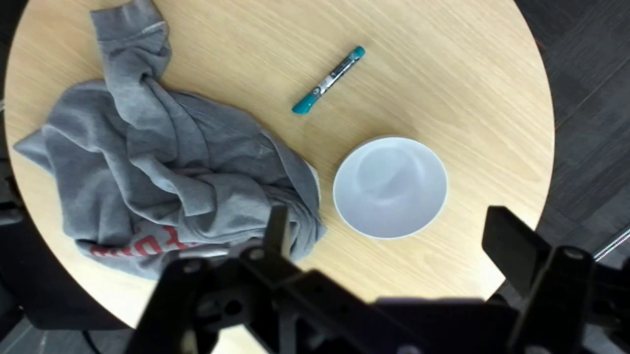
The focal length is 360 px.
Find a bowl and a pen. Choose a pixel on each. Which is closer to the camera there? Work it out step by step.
Bowl: pixel (391, 187), depth: about 58.9 cm
Pen: pixel (329, 79), depth: about 51.9 cm
Compare the depths: 51.9 < 58.9
Answer: pen
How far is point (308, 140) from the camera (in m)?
0.58
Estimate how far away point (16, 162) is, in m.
0.60
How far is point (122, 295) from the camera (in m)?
0.72
